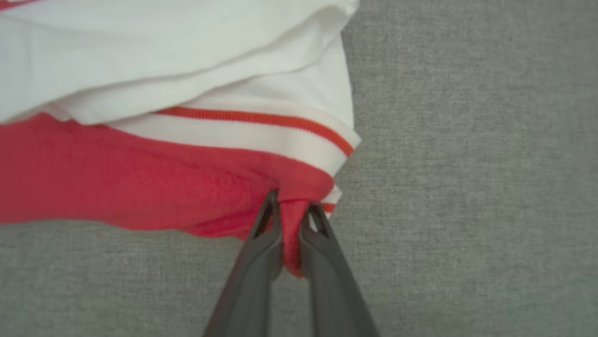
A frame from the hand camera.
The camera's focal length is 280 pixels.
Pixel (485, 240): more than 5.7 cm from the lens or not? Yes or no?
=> yes
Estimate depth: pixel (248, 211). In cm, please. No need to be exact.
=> about 10 cm
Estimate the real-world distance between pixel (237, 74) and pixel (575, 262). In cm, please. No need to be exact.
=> about 15 cm
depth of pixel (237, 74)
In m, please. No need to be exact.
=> about 0.09 m
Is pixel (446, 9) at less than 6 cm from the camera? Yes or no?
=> no
